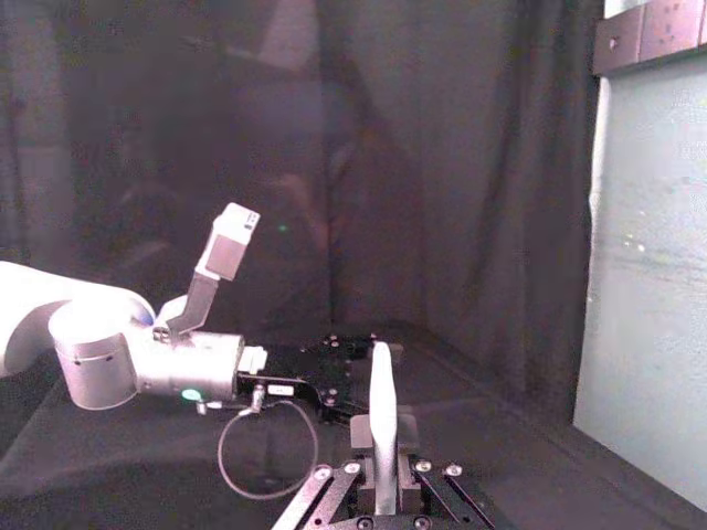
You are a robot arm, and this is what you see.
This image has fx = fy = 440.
Looking at the surface at <538, 225> and the surface at <59, 436>, what sits nearer the lens is the surface at <59, 436>.
A straight line from the surface at <538, 225> to the surface at <324, 199> would be 41 cm long.
The z-distance from the camera to the surface at <115, 463> is 43 cm.
In this image, the depth of the surface at <324, 199> is roughly 82 cm.
In the real scene, the surface at <376, 51> and the surface at <115, 463> are separated by 73 cm, point to point.
